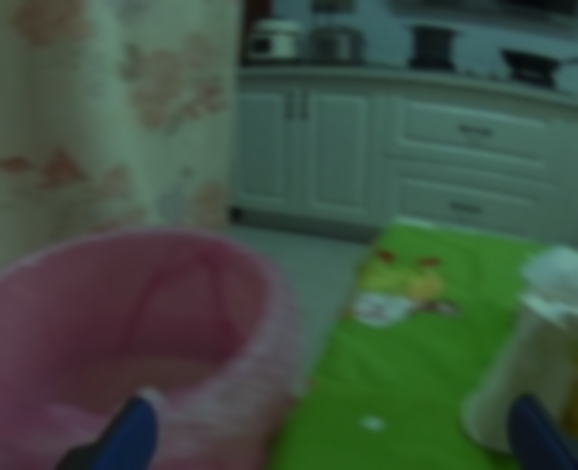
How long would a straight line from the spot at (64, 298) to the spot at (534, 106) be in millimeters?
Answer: 1663
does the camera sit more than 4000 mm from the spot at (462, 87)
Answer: no
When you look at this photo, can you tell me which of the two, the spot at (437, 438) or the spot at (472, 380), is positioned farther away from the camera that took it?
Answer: spot at (472, 380)
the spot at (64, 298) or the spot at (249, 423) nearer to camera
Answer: spot at (249, 423)
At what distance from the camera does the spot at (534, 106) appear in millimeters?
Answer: 1413
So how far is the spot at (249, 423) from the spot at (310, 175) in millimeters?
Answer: 1792
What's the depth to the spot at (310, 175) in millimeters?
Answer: 1927
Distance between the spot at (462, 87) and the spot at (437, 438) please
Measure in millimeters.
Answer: 1572
